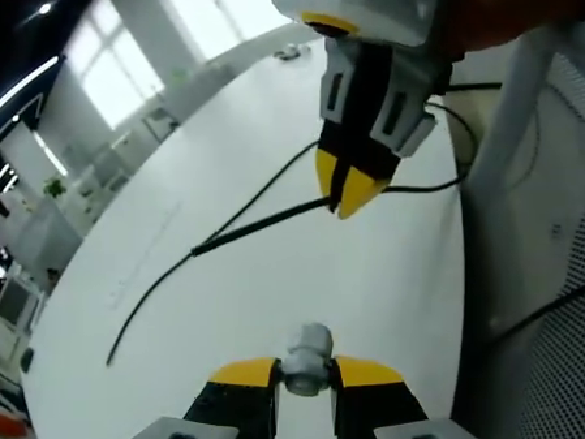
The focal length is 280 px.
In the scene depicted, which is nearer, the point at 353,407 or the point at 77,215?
the point at 353,407

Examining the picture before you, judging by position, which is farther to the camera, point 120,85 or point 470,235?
point 120,85

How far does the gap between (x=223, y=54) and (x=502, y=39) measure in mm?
2756

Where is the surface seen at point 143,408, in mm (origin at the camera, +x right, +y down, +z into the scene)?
(-203, 248, 264)

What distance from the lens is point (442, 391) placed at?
167mm

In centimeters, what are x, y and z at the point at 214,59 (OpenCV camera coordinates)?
(-78.7, -160.3, 234.3)

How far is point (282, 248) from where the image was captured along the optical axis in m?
0.361

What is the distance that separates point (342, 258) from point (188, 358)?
23.0 cm

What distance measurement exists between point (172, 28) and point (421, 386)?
3.111 m

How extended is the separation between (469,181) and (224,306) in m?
0.345

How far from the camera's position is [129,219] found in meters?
0.714

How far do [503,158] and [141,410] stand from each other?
1.754 feet

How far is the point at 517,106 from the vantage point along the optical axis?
17.5cm

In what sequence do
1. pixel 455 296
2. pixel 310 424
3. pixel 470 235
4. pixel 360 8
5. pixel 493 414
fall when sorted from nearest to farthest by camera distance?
pixel 360 8 < pixel 493 414 < pixel 310 424 < pixel 455 296 < pixel 470 235

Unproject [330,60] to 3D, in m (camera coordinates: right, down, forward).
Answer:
(0.024, -0.107, 0.161)

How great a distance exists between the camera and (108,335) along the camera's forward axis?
398 millimetres

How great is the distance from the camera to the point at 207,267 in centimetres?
40.0

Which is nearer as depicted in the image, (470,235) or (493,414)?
(493,414)

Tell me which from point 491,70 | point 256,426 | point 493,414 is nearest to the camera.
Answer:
point 256,426

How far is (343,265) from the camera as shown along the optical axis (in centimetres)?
30.2

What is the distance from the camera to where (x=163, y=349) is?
12.77 inches

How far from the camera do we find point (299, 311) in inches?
11.17

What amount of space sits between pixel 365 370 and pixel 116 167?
9.658 ft
